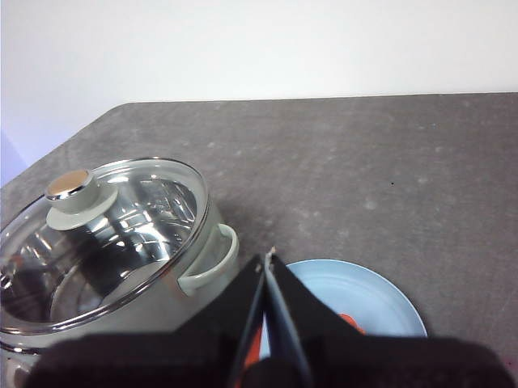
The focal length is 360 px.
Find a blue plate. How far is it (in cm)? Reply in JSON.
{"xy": [351, 288], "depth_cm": 40.2}
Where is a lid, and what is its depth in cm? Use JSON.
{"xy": [78, 250], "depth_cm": 42.7}
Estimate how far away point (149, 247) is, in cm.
47.6
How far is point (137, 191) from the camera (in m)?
0.454
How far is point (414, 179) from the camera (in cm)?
52.6
